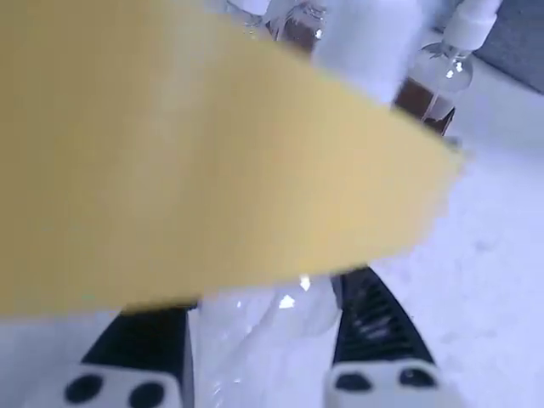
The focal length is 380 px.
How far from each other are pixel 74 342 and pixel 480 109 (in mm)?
396

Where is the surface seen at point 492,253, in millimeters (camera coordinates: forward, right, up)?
(290, 159, -37)

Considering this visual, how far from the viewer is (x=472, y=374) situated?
0.234m

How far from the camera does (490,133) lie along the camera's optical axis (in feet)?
1.211

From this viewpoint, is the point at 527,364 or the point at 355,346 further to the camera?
the point at 527,364

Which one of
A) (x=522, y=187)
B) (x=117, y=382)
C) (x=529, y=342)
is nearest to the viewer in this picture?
(x=117, y=382)

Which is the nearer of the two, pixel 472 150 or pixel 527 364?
pixel 527 364

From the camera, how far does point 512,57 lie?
414 millimetres

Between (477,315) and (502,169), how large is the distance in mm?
153

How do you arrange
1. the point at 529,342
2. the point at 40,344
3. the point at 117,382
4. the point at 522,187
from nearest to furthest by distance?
the point at 117,382 → the point at 40,344 → the point at 529,342 → the point at 522,187

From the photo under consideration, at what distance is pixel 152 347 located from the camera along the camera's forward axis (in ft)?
0.275

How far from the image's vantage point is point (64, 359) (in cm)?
18.8

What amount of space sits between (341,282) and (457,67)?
193 millimetres

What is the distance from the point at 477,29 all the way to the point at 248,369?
22.3 centimetres

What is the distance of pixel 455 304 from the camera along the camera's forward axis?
258 millimetres

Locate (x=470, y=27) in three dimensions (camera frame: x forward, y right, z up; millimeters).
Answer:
(216, 106, 99)

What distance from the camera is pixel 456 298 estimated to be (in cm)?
26.1

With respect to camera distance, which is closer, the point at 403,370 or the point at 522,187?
the point at 403,370

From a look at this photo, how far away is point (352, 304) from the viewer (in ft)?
0.332

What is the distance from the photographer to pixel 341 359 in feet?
0.275

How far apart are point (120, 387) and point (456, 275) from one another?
0.831 feet

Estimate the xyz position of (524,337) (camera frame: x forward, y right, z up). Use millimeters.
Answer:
(257, 164, -89)

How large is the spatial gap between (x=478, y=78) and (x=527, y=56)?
2.14 inches
